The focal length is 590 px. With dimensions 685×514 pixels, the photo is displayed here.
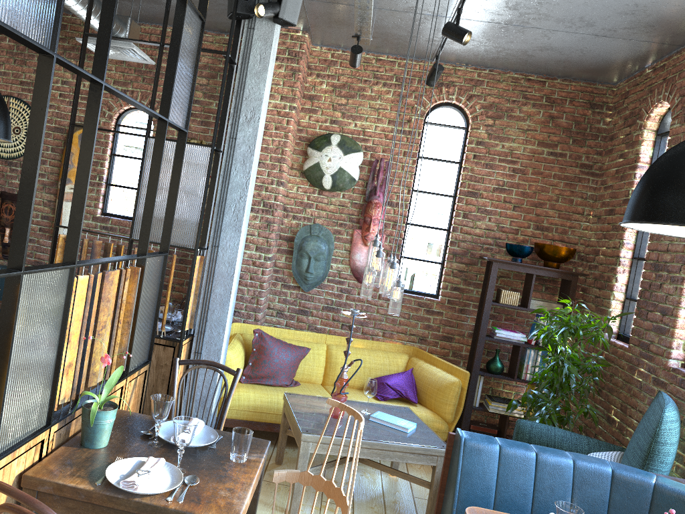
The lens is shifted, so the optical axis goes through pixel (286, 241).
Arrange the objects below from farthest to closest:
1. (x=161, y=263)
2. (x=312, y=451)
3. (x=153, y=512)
(x=312, y=451)
(x=161, y=263)
(x=153, y=512)

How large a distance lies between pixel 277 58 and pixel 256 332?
2337 mm

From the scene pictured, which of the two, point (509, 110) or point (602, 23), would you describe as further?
point (509, 110)

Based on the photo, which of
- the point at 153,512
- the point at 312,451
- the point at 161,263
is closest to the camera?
the point at 153,512

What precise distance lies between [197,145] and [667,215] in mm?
2764

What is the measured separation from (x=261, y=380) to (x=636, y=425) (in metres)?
2.60

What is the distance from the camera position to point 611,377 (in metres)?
4.26

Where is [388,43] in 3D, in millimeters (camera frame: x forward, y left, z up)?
(5021, -869, 1685)

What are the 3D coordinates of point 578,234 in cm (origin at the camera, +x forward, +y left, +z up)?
(516, -255, 6)

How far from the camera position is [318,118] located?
5402 mm

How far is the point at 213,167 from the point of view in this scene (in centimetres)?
398

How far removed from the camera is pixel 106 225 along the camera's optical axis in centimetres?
567

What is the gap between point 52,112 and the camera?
5.70 metres

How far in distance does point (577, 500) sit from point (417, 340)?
265 centimetres

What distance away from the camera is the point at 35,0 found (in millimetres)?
1652

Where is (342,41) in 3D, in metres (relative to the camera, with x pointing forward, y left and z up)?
(5.18, -0.48, 1.76)

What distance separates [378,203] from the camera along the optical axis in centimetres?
523

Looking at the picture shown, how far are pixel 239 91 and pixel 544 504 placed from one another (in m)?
2.96

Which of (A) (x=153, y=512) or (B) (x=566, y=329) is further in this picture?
(B) (x=566, y=329)

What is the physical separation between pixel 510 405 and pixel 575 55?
2724 mm

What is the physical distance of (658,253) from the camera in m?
3.90

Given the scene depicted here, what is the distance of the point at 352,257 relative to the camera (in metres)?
5.35

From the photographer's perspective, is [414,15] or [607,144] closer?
[414,15]
